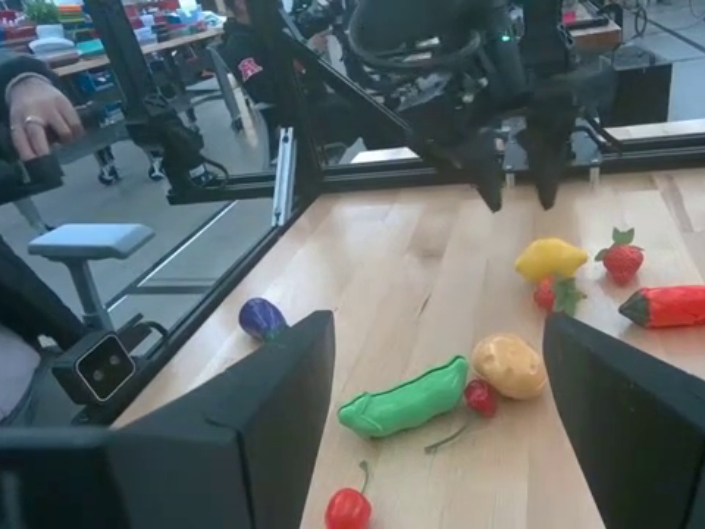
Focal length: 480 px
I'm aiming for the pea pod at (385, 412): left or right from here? left
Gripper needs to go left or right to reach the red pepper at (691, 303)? right
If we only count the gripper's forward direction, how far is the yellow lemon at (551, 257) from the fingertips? around 29.8 cm
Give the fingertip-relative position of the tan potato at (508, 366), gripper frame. 6.3 cm right; 12.2 cm down; 17.7 cm forward
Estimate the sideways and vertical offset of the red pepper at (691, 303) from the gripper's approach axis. 20.8 cm right; 9.7 cm down
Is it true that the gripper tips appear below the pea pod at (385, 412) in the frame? no
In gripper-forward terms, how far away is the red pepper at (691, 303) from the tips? around 22.3 cm
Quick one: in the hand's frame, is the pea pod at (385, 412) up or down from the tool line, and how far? 14.7 cm down
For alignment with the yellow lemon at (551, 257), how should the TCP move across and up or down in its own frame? 12.4 cm right; 8.9 cm down
